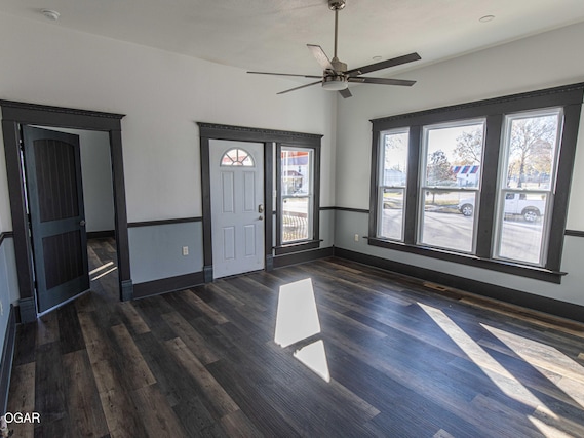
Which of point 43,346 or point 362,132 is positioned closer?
point 43,346

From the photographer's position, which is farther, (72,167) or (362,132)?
(362,132)

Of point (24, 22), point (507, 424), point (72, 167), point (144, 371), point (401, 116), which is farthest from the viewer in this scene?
point (401, 116)

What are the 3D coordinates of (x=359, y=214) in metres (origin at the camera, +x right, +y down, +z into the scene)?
(1.18, -0.07, 5.61)

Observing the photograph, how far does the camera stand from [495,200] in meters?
3.91

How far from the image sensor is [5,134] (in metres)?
3.13

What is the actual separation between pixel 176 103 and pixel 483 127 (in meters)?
3.88

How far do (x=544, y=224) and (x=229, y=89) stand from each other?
424 centimetres

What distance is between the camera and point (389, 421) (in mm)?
2048

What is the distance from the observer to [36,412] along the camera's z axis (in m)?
2.09

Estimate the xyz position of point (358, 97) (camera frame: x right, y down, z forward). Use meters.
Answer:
(1.12, -2.03, 5.38)

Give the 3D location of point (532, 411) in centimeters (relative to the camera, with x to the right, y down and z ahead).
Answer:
(159, 128, 213)

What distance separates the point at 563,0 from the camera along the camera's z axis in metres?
2.78

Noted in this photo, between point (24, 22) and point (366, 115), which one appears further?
point (366, 115)

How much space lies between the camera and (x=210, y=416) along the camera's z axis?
6.81ft

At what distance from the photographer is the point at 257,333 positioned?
316 centimetres

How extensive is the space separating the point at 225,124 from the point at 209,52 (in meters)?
0.91

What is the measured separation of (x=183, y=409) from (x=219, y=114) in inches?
142

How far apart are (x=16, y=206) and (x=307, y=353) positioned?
3.22m

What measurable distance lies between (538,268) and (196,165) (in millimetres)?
4328

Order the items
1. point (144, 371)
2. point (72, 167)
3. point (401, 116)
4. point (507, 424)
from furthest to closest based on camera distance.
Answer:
point (401, 116) → point (72, 167) → point (144, 371) → point (507, 424)

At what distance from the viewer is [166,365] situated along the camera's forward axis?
2625 mm

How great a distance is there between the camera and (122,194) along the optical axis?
3.80 meters
